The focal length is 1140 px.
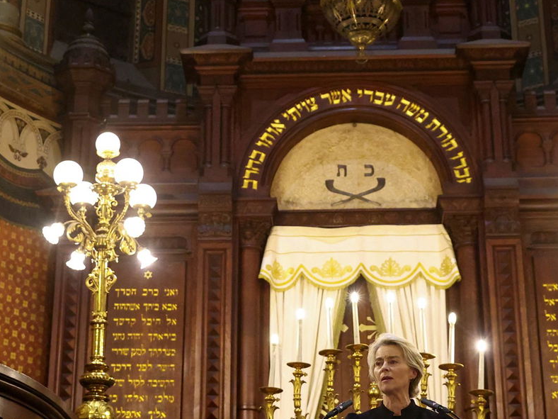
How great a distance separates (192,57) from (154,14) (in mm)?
3012

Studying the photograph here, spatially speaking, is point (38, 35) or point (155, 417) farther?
point (38, 35)

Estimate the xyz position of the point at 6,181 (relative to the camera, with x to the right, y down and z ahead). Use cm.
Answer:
(-301, -30, 1275)

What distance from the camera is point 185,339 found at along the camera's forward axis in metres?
12.2

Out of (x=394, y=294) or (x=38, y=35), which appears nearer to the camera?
(x=394, y=294)

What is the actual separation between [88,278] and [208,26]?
5.30m

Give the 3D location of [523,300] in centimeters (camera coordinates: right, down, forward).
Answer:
(263, 97, 1206)

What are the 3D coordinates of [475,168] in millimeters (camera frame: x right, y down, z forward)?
(2212, -463, 12686)

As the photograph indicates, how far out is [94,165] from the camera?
512 inches

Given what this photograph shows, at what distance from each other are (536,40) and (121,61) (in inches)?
224

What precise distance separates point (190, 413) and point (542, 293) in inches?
157

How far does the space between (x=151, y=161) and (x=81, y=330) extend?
212cm

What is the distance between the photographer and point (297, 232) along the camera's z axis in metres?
12.8

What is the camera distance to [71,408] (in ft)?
39.2

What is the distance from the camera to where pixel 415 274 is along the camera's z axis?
12419 millimetres

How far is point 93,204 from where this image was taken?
10391mm

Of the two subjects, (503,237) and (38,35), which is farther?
(38,35)

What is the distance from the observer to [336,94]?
1317 centimetres

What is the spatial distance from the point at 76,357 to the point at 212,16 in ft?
14.6

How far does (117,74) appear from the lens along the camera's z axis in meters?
15.3

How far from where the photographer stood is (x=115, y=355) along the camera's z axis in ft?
40.2
